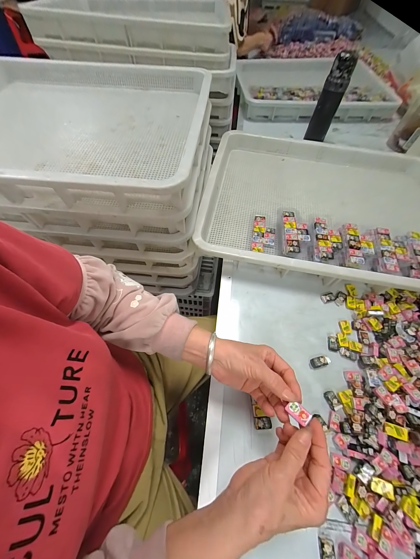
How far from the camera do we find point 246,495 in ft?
0.677

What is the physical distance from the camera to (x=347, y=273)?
0.415m

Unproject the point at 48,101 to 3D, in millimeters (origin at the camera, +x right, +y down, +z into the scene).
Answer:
(-426, -471, 559)

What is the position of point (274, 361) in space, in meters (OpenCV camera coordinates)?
(0.090, 0.115, 0.296)

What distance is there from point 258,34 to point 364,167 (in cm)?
118.7

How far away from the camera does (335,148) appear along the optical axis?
671mm

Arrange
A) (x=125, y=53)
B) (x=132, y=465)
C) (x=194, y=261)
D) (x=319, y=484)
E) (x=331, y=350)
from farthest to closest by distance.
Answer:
(x=125, y=53) > (x=194, y=261) > (x=331, y=350) > (x=132, y=465) > (x=319, y=484)

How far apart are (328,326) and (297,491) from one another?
0.290 m

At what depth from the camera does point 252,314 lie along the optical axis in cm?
43.9

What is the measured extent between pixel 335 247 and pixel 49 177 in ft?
1.772

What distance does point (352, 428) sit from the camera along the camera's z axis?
323 millimetres

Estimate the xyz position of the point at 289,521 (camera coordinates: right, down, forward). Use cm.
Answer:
(7.3, 22.3, 19.4)

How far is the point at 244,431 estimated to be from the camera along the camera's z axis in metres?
0.332

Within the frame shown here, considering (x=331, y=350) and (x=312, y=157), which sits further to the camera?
(x=312, y=157)

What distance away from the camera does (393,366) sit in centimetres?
37.0

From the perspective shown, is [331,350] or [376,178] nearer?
[331,350]

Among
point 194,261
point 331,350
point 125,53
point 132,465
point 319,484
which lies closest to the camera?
point 319,484

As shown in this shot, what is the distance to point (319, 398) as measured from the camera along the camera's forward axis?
35.9 centimetres

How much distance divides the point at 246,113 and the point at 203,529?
3.774 ft

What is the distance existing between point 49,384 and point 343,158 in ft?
2.923

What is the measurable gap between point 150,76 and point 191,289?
59.4 centimetres

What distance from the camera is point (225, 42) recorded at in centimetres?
69.0

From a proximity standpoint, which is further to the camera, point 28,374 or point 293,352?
point 293,352
